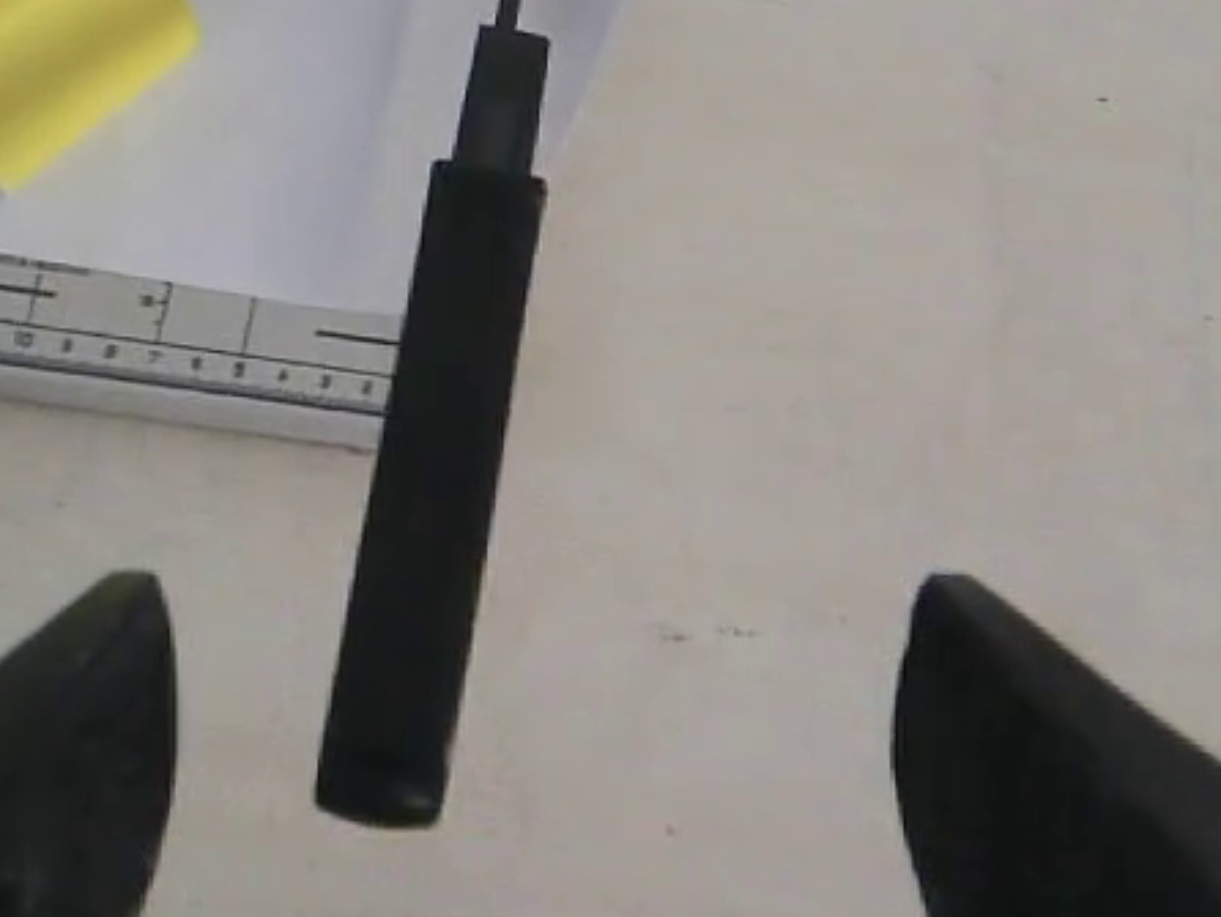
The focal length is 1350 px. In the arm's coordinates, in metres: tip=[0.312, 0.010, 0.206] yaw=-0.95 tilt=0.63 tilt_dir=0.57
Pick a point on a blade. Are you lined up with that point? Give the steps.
Blade: pixel (433, 526)
Where the gripper would land if it went straight down: (489, 687)
Offset right in the image ≈ -0.012 m
Offset up in the image ≈ 0.021 m
Image right, in the arm's axes = (cos(yaw), sin(yaw)) = (cos(-0.95), sin(-0.95)) = (0.582, -0.813)
Image up, in the arm's axes = (-sin(yaw), cos(yaw)) = (0.813, 0.582)
Move = offset right × image right + offset up × image up = -0.012 × (0.582, -0.813) + 0.021 × (0.813, 0.582) = (0.010, 0.022) m
Goal = tip + move = (0.312, 0.010) + (0.010, 0.022) = (0.322, 0.032) m
Distance to move = √(0.010² + 0.022²) = 0.024 m
Lined up (within 0.02 m)? 0.024 ≥ 0.02, so no
